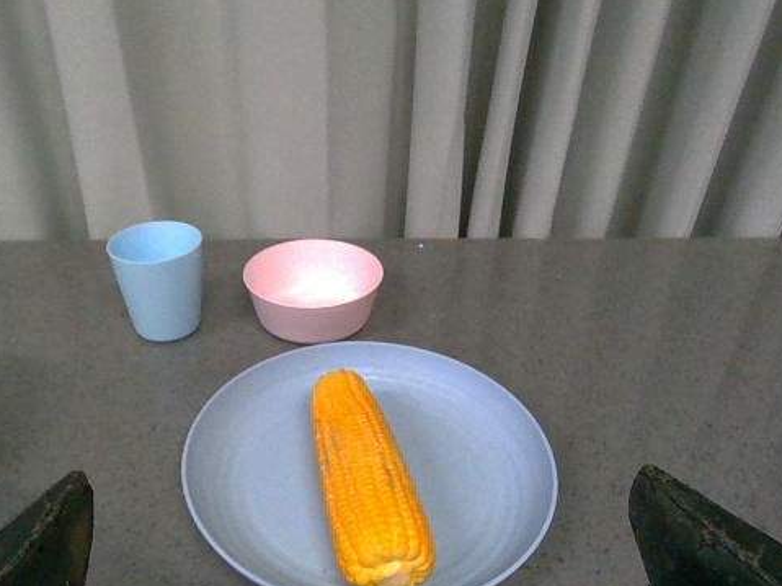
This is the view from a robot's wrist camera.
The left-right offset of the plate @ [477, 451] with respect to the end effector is four inches right.
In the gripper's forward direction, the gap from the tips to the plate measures ten inches.
